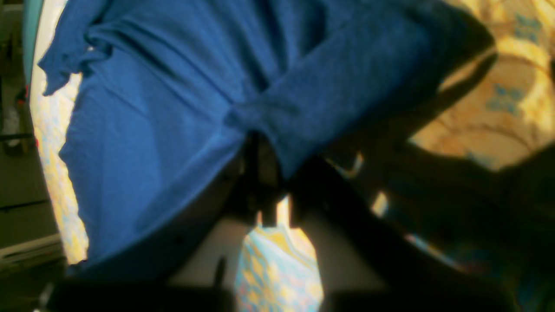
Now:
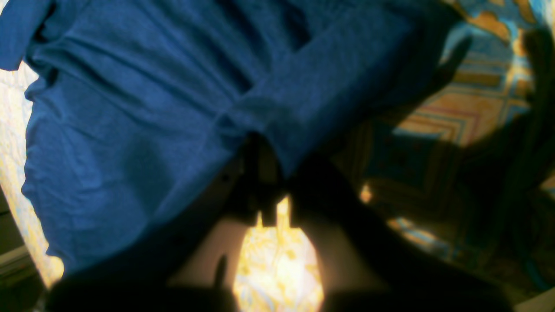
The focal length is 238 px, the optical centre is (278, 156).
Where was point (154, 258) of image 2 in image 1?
on the gripper
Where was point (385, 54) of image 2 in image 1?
moved
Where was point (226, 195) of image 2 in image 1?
on the gripper
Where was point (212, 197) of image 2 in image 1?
on the gripper
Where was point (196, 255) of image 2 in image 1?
on the gripper
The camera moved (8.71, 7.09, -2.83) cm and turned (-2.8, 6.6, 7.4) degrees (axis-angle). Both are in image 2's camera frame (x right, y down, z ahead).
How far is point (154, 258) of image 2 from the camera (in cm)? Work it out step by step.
Match in image 1: it moves with the camera, so can't triangulate
Depth ≈ 5.2 cm
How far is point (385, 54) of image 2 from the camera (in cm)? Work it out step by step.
Match in image 1: it moved, so can't triangulate
Depth ≈ 8.7 cm
